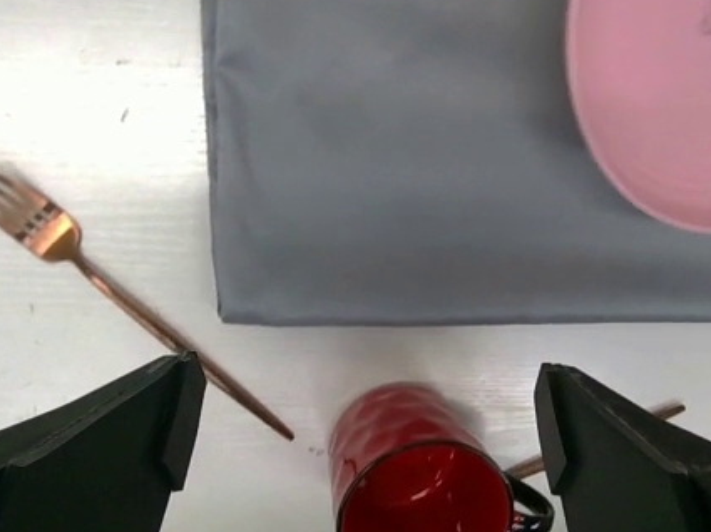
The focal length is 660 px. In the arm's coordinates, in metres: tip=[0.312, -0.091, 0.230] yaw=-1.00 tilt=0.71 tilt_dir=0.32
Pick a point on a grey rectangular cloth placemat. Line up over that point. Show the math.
Grey rectangular cloth placemat: pixel (404, 174)
Going straight down, the gripper lands at: (301, 254)
Gap right in the picture ≈ 0.056 m
Gap up in the picture ≈ 0.043 m
Picture right, in the arm's axes = (cos(yaw), sin(yaw)) = (cos(-1.00), sin(-1.00)) = (0.540, -0.841)
Picture up, in the arm's axes = (-sin(yaw), cos(yaw)) = (0.841, 0.540)
Move = gap right × picture right + gap up × picture up = 0.056 × (0.540, -0.841) + 0.043 × (0.841, 0.540) = (0.066, -0.024) m
Target = tip + move = (0.312, -0.091) + (0.066, -0.024) = (0.378, -0.115) m
Length of the move = √(0.066² + (-0.024)²) = 0.070 m
Lined up to begin with (within 0.02 m)? 0.070 ≥ 0.02, so no
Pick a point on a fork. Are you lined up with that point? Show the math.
Fork: pixel (10, 203)
Going straight down, the gripper lands at: (301, 254)
Gap right in the picture ≈ -0.143 m
Gap up in the picture ≈ 0.029 m
Picture right, in the arm's axes = (cos(yaw), sin(yaw)) = (cos(-1.00), sin(-1.00)) = (0.540, -0.841)
Picture up, in the arm's axes = (-sin(yaw), cos(yaw)) = (0.841, 0.540)
Move = gap right × picture right + gap up × picture up = -0.143 × (0.540, -0.841) + 0.029 × (0.841, 0.540) = (-0.053, 0.136) m
Target = tip + move = (0.312, -0.091) + (-0.053, 0.136) = (0.259, 0.045) m
Length of the move = √((-0.053)² + 0.136²) = 0.146 m
Lined up (within 0.02 m)? 0.146 ≥ 0.02, so no
